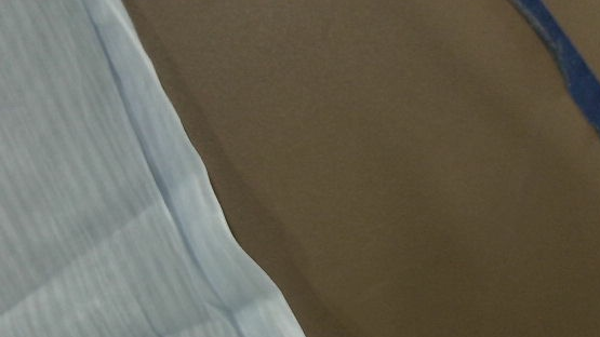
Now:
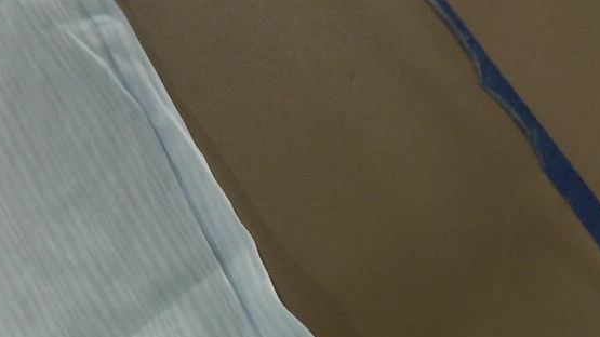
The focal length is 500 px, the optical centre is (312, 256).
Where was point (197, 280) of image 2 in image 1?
[133, 212]
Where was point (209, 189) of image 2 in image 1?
[156, 101]
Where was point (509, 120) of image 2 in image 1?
[527, 29]
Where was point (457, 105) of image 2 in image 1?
[464, 9]
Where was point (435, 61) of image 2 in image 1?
out of view
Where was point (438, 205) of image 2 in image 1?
[435, 130]
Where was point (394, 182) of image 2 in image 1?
[382, 99]
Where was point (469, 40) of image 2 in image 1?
out of view
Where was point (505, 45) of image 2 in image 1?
out of view
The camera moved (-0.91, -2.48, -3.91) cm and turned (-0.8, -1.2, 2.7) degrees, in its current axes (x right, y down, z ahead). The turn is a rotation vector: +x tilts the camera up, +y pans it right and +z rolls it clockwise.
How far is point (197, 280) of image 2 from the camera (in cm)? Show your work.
Same point in image 1: (133, 212)
Lens distortion: small
Corrected for the turn = (133, 212) rotated by (0.8, 1.2, -2.7) degrees = (142, 213)
Shift in y = 213 - 280 = -67 px
Pixels from centre = 213 - 256 = -43 px
Depth = (focal length · move down - pixels from centre · move ahead) / shift = (500 · (-2.48) - (-43) · (-3.91)) / (-67) = (-1240 - 168.13) / (-67) = -1408.13 / (-67) = 21.0 cm
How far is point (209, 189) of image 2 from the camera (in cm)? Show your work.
Same point in image 1: (156, 101)
Lens distortion: small
Corrected for the turn = (156, 101) rotated by (0.8, 1.2, -2.7) degrees = (160, 102)
Shift in y = 102 - 189 = -87 px
Pixels from centre = 102 - 256 = -154 px
Depth = (focal length · move down - pixels from centre · move ahead) / shift = (500 · (-2.48) - (-154) · (-3.91)) / (-87) = (-1240 - 602.14) / (-87) = -1842.14 / (-87) = 21.2 cm
